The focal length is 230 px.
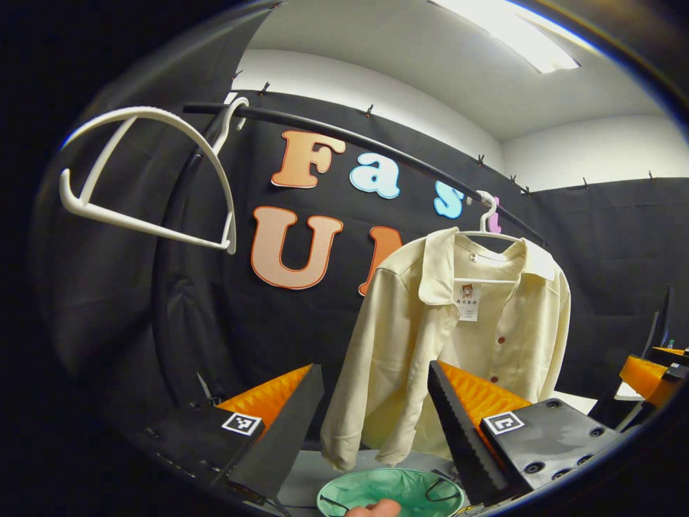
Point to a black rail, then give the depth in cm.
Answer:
(362,140), 26.3 cm

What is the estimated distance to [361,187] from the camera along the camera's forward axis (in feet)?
2.97

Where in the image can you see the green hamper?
(390, 492)

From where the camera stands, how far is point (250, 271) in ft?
2.58

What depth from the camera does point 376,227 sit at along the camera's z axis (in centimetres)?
89.5

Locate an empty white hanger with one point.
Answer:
[154, 180]

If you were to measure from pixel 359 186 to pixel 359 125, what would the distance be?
0.39 metres

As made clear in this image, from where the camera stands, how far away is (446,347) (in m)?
0.37

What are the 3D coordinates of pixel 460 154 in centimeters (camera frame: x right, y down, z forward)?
(64.6, -69.6, 107.6)

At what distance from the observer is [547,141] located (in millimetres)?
1441

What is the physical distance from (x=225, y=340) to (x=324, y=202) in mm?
726

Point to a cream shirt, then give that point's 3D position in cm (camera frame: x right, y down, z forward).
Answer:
(419, 337), at (12.3, 15.3, 35.1)

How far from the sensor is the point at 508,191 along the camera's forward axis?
115.4 centimetres

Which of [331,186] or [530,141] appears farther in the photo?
[530,141]

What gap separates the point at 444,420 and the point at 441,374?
3.9 centimetres

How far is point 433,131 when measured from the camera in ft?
4.98

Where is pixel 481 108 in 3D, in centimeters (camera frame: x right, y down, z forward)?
(131.5, -177.3, 155.0)

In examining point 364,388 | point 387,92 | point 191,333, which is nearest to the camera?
point 364,388

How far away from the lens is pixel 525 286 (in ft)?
1.05

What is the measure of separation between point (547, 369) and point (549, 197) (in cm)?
145.5

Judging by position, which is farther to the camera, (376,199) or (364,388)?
(376,199)
